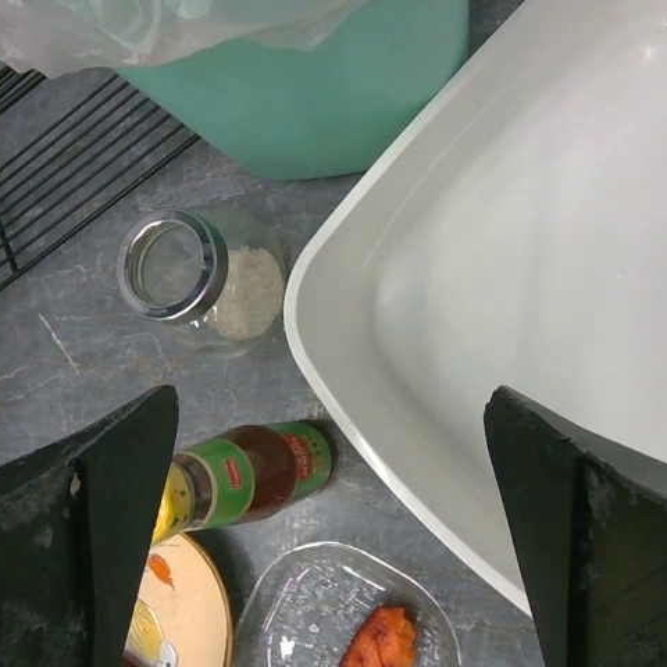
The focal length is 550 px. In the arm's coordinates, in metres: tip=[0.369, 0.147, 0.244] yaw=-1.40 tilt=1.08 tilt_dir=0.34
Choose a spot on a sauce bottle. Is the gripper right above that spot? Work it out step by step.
Sauce bottle: pixel (245, 473)
Going straight down, the gripper lands at: (431, 415)
Gap right in the picture ≈ -0.073 m
Gap up in the picture ≈ -0.028 m
Picture right, in the arm's axes = (cos(yaw), sin(yaw)) = (cos(-1.40), sin(-1.40)) = (0.170, -0.985)
Picture up, in the arm's axes = (-sin(yaw), cos(yaw)) = (0.985, 0.170)
Move = gap right × picture right + gap up × picture up = -0.073 × (0.170, -0.985) + (-0.028) × (0.985, 0.170) = (-0.040, 0.067) m
Target = tip + move = (0.369, 0.147) + (-0.040, 0.067) = (0.329, 0.214) m
Length of the move = √((-0.040)² + 0.067²) = 0.078 m
Lined up (within 0.02 m)? 0.078 ≥ 0.02, so no
